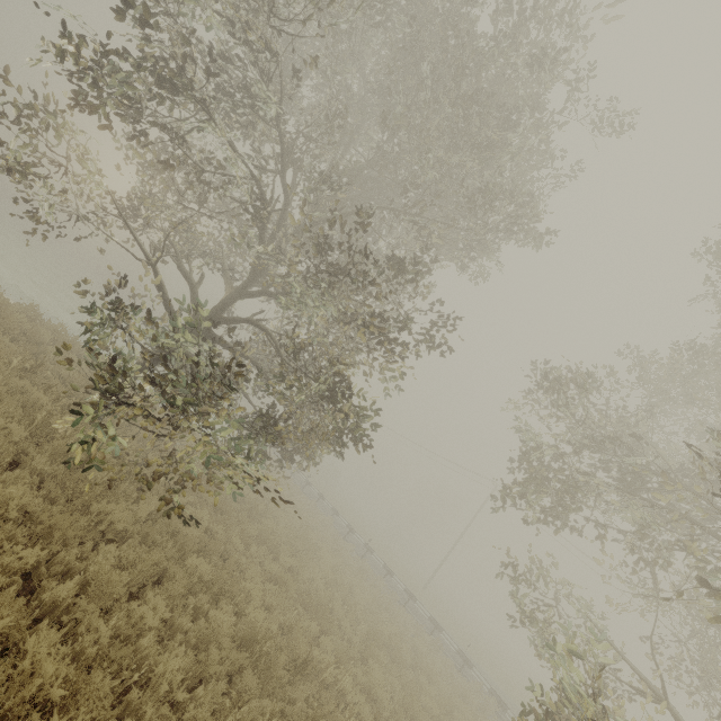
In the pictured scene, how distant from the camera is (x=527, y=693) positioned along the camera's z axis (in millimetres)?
27844

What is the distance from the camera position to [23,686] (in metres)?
3.63

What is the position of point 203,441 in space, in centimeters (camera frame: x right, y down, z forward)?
(-230, 118, 527)

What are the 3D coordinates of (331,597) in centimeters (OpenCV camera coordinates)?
(-96, 793, 1205)

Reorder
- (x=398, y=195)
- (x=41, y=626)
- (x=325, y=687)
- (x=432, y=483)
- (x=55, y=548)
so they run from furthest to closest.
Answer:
(x=432, y=483) > (x=398, y=195) > (x=325, y=687) > (x=55, y=548) > (x=41, y=626)

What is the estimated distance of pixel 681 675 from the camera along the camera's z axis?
10164 millimetres

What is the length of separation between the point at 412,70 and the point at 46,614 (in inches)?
569

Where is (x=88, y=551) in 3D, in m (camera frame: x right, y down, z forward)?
(-4.13, 2.90, 5.47)

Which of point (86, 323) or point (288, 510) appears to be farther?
point (288, 510)

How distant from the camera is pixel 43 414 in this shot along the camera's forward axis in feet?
23.5

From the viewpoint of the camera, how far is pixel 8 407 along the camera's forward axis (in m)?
6.96

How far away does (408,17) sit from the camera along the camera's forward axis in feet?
29.7

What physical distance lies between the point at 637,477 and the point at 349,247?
31.5 feet

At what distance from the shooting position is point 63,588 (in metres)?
4.52

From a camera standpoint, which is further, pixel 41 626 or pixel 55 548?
pixel 55 548

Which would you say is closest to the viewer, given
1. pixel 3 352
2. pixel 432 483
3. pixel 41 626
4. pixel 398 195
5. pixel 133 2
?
pixel 41 626

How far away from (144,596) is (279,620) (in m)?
4.01

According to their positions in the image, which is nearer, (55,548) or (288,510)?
(55,548)

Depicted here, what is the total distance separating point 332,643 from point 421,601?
957 inches

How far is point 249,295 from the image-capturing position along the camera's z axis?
10359 millimetres
